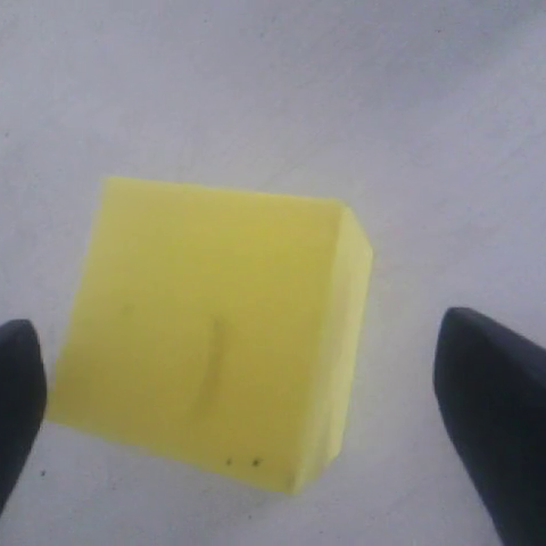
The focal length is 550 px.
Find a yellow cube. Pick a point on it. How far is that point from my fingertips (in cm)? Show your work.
Where the fingertips would meet: pixel (228, 376), depth ≈ 12.1 cm
Yellow cube: pixel (205, 286), depth ≈ 11.8 cm
Forward = object depth - fingertip depth = 11.8 - 12.1 = -0.3 cm
Right of the fingertips ≈ -0.5 cm
Down from the fingertips ≈ -2.0 cm
Straight-line distance = sqrt(forward^2 + right^2 + down^2) = sqrt((-0.3)^2 + (-0.5)^2 + (-2.0)^2) = 2.1 cm
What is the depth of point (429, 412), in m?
0.118
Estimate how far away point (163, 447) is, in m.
0.110
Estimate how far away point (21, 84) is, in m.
0.239
